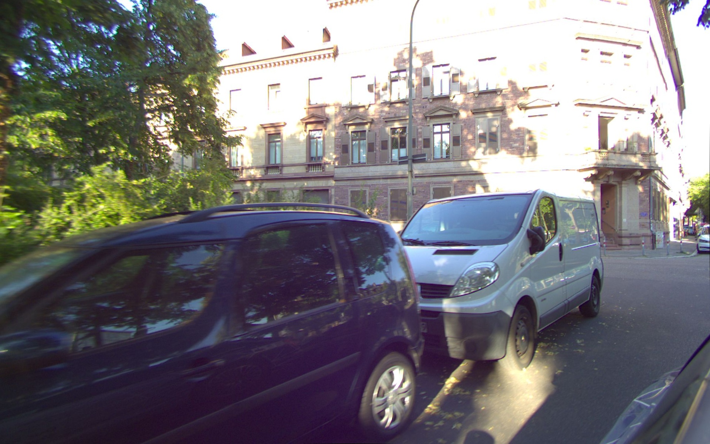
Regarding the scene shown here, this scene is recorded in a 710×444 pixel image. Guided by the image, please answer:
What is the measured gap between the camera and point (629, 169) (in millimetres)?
21621

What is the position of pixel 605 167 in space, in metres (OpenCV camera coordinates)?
(14.62, -2.75, 21.06)

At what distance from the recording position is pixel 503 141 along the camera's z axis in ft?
73.2

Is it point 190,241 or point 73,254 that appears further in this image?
point 190,241

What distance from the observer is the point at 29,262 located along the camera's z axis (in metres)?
1.69

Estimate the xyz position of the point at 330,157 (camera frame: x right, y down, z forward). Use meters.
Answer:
(-1.43, -4.13, 25.90)

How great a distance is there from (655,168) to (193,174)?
27.7 m

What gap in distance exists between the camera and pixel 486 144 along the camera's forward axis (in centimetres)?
2260

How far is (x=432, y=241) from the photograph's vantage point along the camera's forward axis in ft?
15.2

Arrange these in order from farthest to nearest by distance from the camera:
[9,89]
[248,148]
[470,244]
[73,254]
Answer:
1. [248,148]
2. [9,89]
3. [470,244]
4. [73,254]

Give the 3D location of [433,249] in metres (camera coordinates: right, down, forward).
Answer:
(0.98, 0.36, 4.33)

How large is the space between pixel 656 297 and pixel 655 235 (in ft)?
67.7

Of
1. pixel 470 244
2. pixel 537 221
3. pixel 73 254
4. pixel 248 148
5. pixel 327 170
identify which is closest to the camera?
pixel 73 254

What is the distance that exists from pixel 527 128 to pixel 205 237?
23570 millimetres

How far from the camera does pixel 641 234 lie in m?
22.2

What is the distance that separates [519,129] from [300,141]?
14.6 m

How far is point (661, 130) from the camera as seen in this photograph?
2678 centimetres

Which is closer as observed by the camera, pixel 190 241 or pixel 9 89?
pixel 190 241

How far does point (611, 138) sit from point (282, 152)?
21.6 meters

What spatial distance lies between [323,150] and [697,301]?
21.9 metres

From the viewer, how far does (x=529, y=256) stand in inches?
159

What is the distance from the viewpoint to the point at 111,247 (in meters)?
1.67

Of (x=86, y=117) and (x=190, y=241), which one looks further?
(x=86, y=117)
